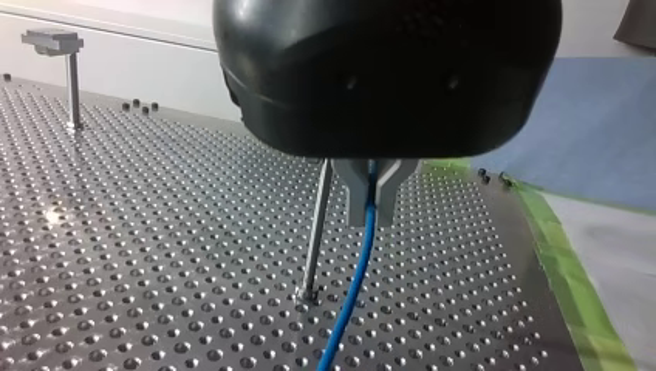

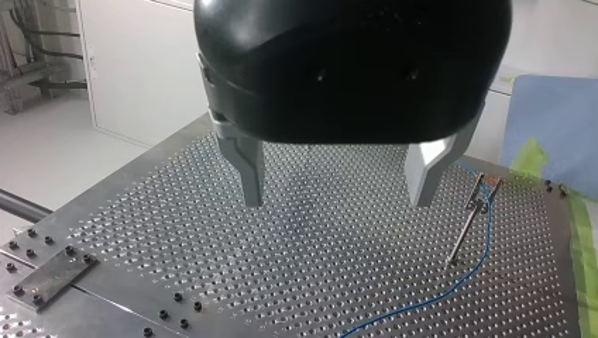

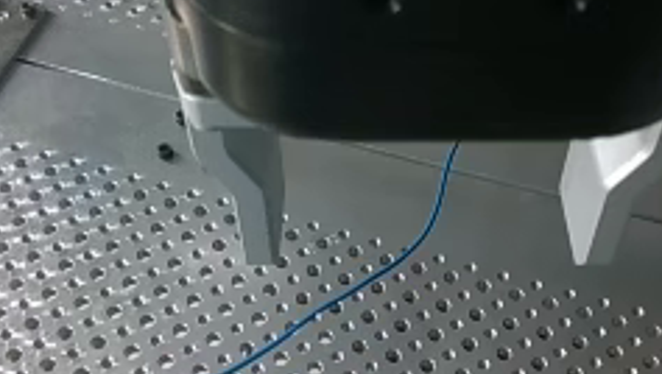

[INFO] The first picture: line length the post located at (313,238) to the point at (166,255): 4.8 inches
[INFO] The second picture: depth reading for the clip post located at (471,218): 26.0 inches
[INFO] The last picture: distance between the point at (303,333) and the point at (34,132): 9.0 inches
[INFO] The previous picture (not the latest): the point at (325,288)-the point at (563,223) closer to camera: the point at (325,288)
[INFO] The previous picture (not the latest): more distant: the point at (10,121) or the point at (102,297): the point at (10,121)
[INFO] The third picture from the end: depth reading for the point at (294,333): 12.0 inches
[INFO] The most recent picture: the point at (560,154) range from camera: 21.9 inches
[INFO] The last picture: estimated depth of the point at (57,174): 21.4 inches
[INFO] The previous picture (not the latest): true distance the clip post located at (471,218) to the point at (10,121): 86.6 inches
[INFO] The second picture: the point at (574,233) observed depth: 32.6 inches
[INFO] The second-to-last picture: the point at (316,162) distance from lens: 35.3 inches
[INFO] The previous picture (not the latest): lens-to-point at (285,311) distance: 22.5 inches
